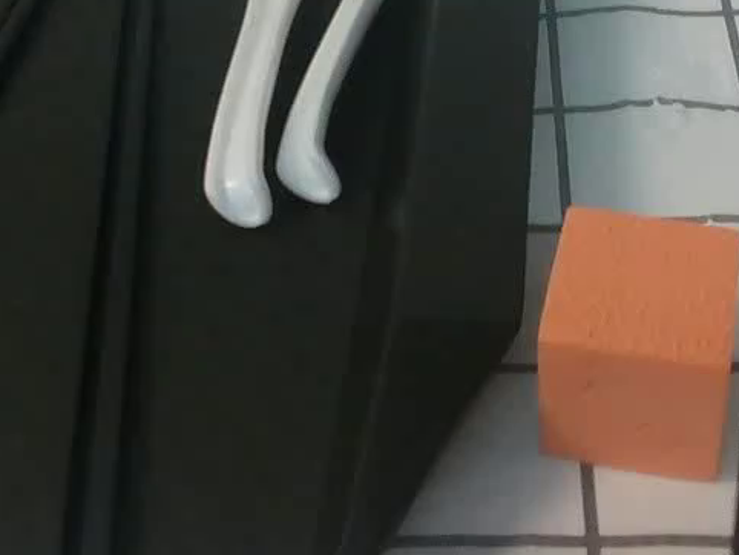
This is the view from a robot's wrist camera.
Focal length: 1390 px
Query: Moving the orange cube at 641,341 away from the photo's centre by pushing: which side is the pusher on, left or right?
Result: Left.
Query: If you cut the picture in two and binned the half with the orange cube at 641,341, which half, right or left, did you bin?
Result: Right.
